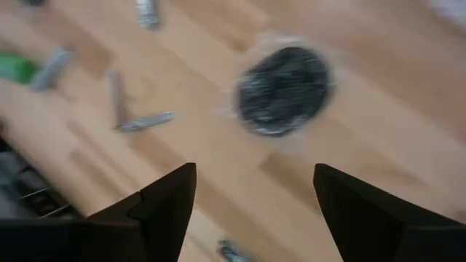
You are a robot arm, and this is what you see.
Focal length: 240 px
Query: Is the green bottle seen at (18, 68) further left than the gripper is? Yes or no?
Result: Yes
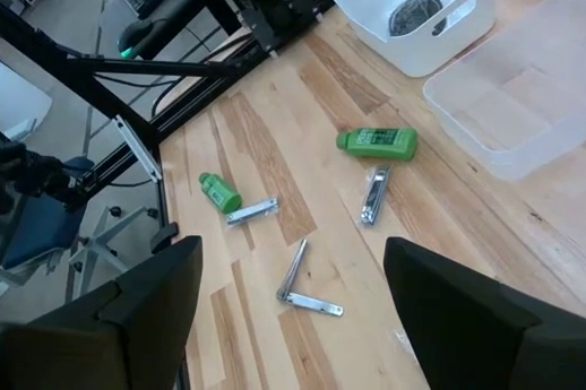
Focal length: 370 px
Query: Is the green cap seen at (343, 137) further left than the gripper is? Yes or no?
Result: No
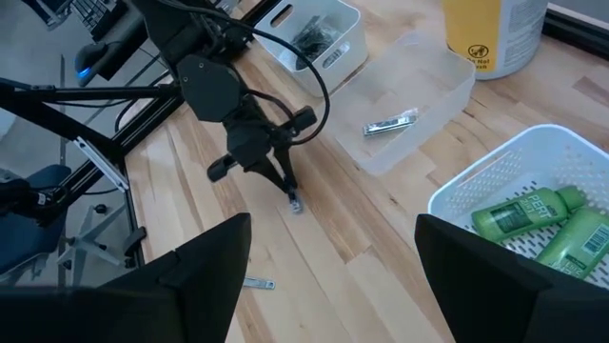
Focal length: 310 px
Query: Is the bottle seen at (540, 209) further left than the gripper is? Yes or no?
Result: No
